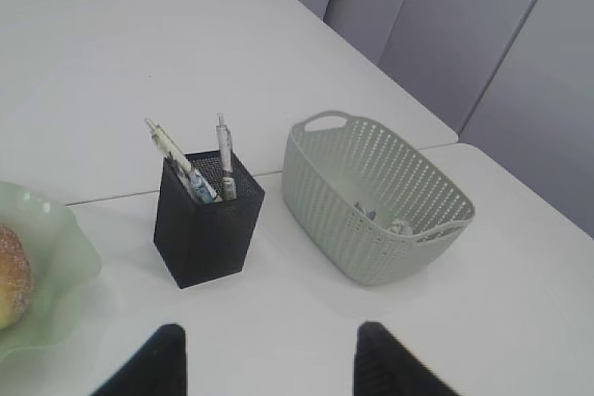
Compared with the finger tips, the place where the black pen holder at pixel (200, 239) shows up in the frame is higher.
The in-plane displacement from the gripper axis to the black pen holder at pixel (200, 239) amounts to 6.0 cm to the left and 10.6 cm down.
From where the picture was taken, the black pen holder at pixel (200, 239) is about 46.1 cm away.
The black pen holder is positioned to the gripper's left.
